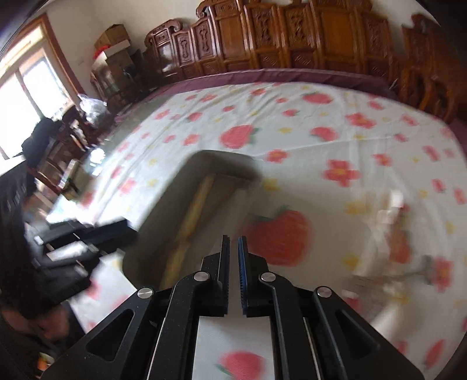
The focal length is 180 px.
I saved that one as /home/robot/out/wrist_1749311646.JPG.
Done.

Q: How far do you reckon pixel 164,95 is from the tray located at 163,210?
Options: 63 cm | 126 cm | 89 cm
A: 126 cm
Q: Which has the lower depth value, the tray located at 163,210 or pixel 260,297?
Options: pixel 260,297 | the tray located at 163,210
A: pixel 260,297
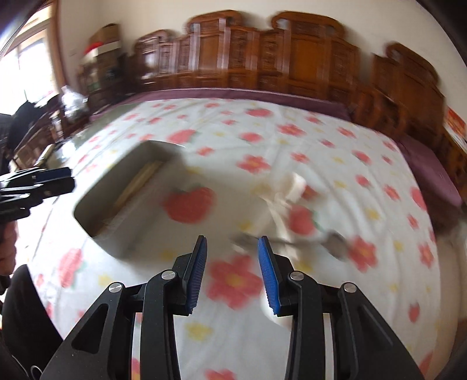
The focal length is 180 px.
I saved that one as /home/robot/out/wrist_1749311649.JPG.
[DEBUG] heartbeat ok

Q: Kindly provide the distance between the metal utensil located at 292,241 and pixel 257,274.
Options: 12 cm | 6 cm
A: 6 cm
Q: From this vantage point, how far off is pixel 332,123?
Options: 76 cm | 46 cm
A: 46 cm
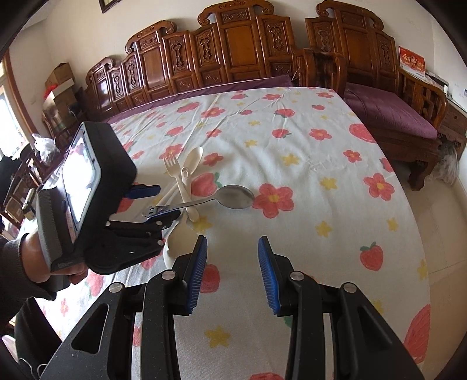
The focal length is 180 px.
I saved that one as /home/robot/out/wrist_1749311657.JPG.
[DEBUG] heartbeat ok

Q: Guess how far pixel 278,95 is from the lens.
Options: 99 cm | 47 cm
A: 47 cm
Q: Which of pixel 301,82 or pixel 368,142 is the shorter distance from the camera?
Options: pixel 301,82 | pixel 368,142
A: pixel 368,142
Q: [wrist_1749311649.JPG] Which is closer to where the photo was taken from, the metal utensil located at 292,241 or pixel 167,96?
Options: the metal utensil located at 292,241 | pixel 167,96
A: the metal utensil located at 292,241
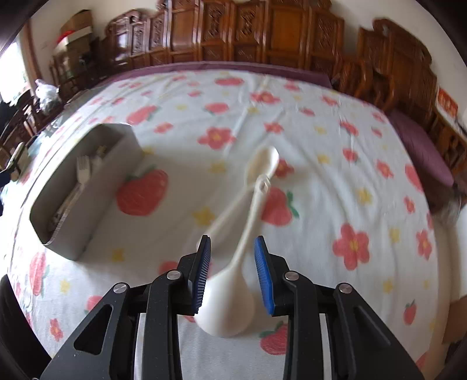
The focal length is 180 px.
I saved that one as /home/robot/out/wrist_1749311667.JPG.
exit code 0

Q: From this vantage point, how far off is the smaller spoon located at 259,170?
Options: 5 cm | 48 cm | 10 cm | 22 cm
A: 22 cm
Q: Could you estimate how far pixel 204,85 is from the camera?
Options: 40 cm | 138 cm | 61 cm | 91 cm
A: 40 cm
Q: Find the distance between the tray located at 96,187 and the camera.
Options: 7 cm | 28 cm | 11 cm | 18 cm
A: 18 cm
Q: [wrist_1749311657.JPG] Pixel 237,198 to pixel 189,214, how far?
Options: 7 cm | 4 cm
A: 7 cm
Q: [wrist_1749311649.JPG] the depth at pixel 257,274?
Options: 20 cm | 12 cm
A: 20 cm
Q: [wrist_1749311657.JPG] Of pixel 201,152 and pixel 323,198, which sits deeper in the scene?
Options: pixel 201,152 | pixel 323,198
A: pixel 201,152
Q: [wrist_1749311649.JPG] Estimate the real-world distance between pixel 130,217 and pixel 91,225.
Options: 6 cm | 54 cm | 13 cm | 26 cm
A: 13 cm
